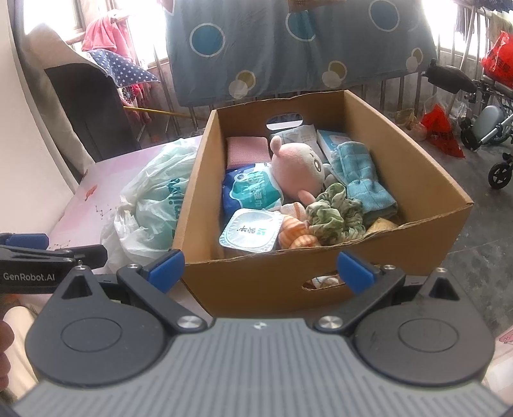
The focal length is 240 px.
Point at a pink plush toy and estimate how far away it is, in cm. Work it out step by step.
Position in the image: (296, 168)
Edge pixels: (287, 196), (302, 143)
Span in the image = sqrt((302 - 287)**2 + (196 - 143)**2) = 55 px
True span ~ 8.1 cm
Depth = focal length * true span / span in the image = 240 * 8.1 / 55 = 35.3 cm
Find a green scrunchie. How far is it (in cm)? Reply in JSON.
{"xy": [335, 217], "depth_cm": 27.4}
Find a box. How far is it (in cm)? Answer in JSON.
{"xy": [264, 284], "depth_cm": 17.6}
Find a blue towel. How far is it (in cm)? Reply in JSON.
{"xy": [358, 174], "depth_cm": 33.7}
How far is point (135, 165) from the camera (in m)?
0.630
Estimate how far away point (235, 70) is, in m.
1.271
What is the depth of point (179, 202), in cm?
30.9
